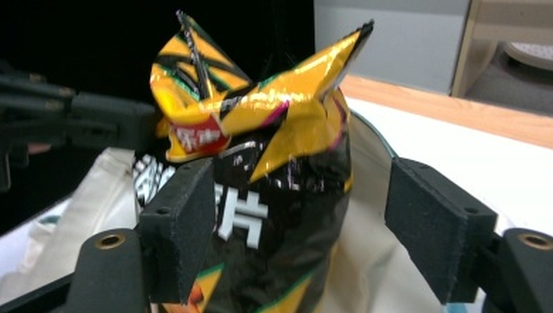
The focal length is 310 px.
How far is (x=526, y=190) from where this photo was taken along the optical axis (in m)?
0.268

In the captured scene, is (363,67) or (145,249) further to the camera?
(363,67)

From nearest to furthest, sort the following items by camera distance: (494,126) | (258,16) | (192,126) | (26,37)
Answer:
(192,126) → (494,126) → (26,37) → (258,16)

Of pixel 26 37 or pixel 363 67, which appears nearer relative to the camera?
pixel 26 37

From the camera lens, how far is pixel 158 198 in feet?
0.245

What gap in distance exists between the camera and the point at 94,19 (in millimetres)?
1031

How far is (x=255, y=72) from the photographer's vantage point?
1.534 meters

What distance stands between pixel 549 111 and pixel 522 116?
122.5cm

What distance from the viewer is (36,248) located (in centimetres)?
27.6

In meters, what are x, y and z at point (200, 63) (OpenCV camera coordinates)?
(-0.043, -0.053, 0.174)

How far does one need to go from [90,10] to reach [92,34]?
7.5 centimetres

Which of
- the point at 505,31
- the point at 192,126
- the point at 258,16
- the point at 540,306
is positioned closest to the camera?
the point at 540,306

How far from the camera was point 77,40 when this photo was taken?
1.009m

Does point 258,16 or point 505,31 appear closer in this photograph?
point 505,31

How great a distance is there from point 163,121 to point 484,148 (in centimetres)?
31.4

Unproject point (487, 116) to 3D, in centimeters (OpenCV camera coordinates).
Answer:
(26.3, -5.0, 38.3)

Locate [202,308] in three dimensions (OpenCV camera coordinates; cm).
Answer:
(-3.5, 7.2, 14.5)

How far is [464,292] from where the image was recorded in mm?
72

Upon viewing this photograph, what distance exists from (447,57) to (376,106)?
109.3 cm

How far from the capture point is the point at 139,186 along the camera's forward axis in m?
0.164

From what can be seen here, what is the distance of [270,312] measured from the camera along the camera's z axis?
146mm

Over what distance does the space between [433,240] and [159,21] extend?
132.2cm

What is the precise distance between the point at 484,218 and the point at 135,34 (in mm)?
1296
